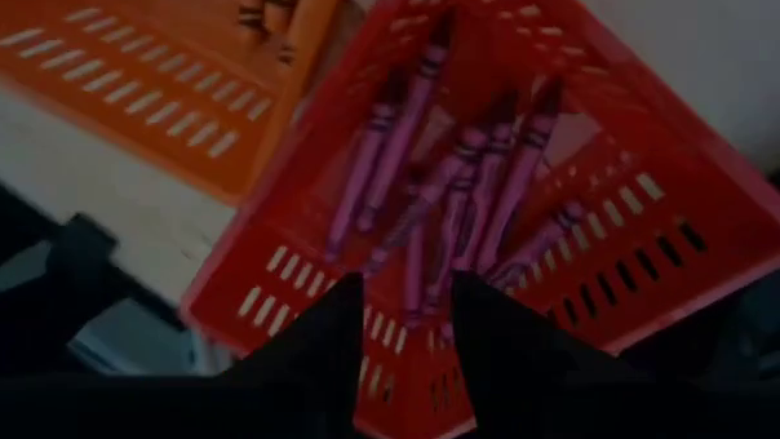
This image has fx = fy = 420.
Question: TCP to the red bin at (677,224), side/vertical/depth components?
Answer: 85 mm right, 7 mm up, 24 mm forward.

